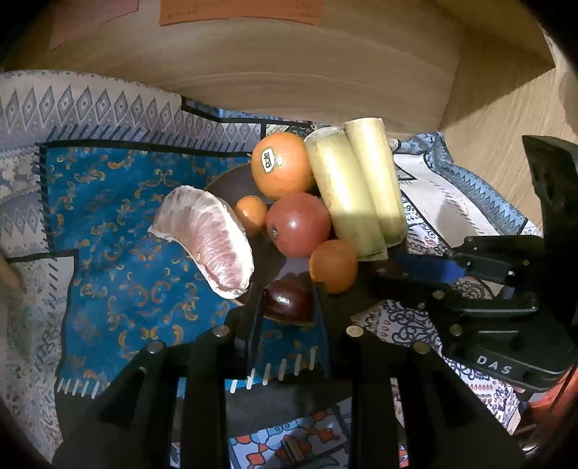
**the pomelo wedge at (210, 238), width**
42mm

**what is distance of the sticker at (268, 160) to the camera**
179mm

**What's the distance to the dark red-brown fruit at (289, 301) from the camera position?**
120mm

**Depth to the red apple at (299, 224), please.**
152mm

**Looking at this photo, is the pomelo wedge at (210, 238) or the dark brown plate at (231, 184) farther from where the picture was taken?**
The dark brown plate

